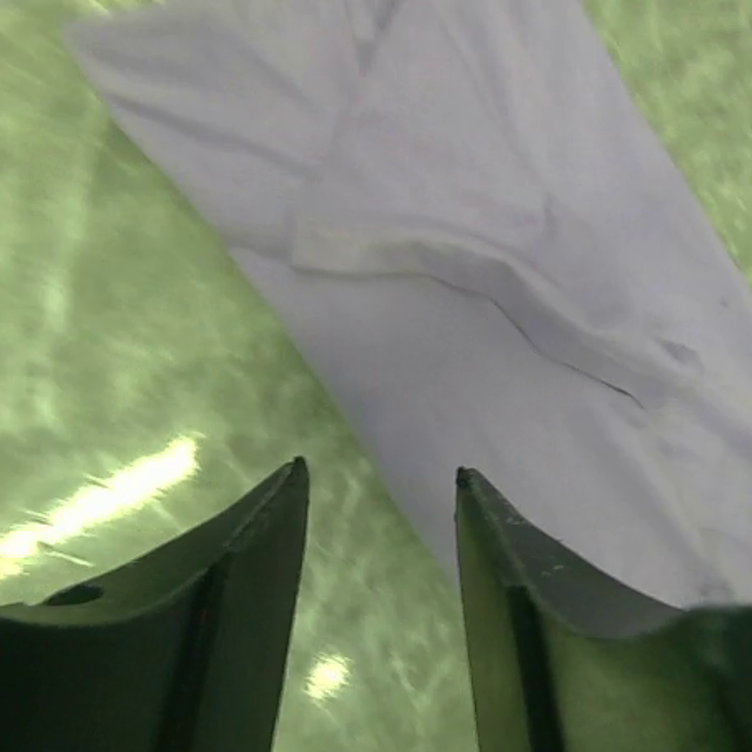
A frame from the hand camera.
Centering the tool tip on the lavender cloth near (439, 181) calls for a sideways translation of 19 mm to the right.
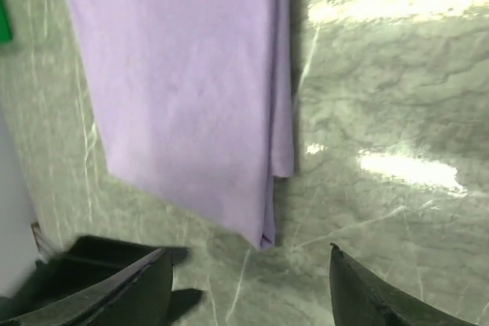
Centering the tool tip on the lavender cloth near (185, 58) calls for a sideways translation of 48 mm to the left.
